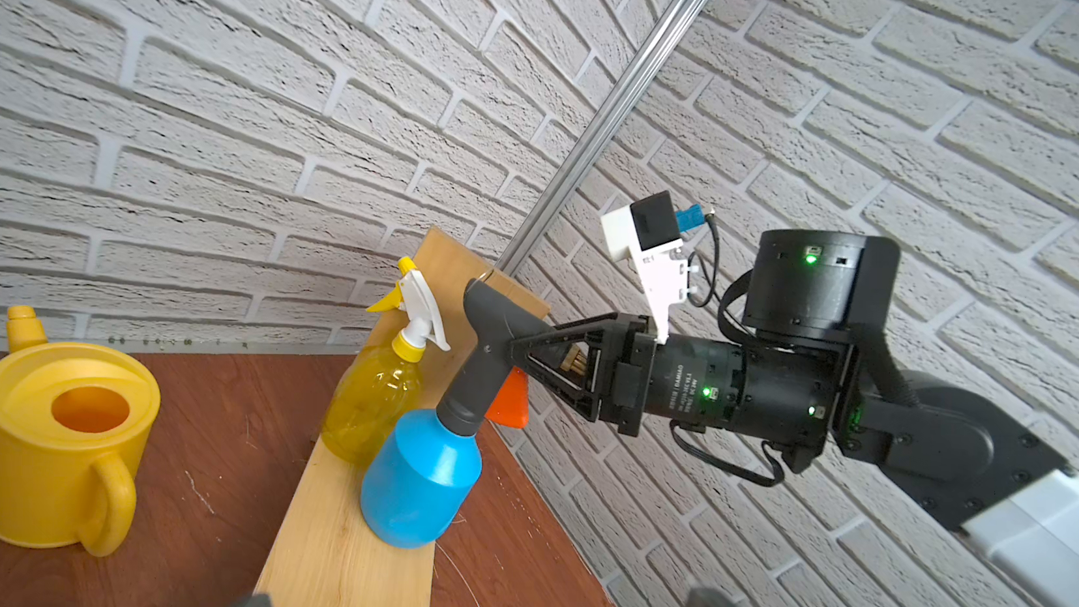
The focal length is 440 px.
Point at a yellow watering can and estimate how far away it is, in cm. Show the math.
Location: (68, 399)
Edges: (34, 547), (82, 344)
Span in pixels = √((82 - 34)² + (547 - 344)²) = 209 px
Actual span ≈ 14.8 cm
Distance from the camera = focal length · actual span / span in pixels = 440 · 14.8 / 209 = 31.2 cm
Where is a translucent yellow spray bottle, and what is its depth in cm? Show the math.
Location: (381, 385)
Edges: (336, 454), (430, 290)
Span in pixels = √((430 - 336)² + (454 - 290)²) = 189 px
Actual span ≈ 19.2 cm
Distance from the camera = focal length · actual span / span in pixels = 440 · 19.2 / 189 = 44.7 cm
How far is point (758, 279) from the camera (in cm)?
28.3
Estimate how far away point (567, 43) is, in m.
0.59
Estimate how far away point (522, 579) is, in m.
0.59
